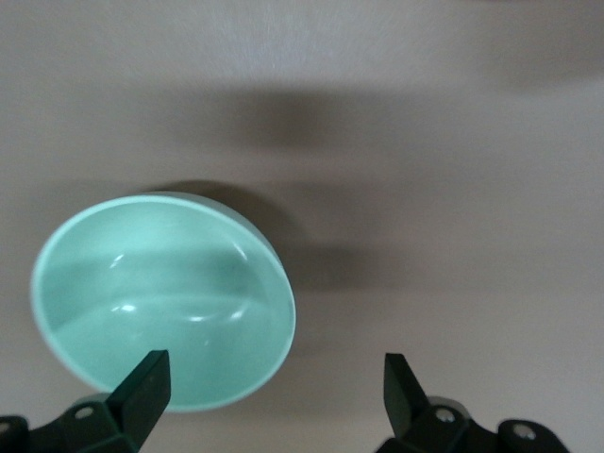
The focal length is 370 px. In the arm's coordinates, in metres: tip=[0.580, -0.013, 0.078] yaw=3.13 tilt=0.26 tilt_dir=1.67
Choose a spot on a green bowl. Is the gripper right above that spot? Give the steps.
Green bowl: pixel (145, 273)
Going straight down, the gripper lands at: (281, 302)
Offset right in the picture ≈ -0.085 m
Offset up in the picture ≈ 0.007 m
Picture right, in the arm's axes = (cos(yaw), sin(yaw)) = (cos(3.13), sin(3.13)) = (-1.000, 0.012)
Picture up, in the arm's axes = (-sin(yaw), cos(yaw)) = (-0.012, -1.000)
Move = offset right × picture right + offset up × picture up = -0.085 × (-1.000, 0.012) + 0.007 × (-0.012, -1.000) = (0.085, -0.008) m
New position = tip + move = (0.580, -0.013) + (0.085, -0.008) = (0.665, -0.021) m
Length of the move = √(0.085² + (-0.008)²) = 0.085 m
Lined up (within 0.02 m)? 0.085 ≥ 0.02, so no
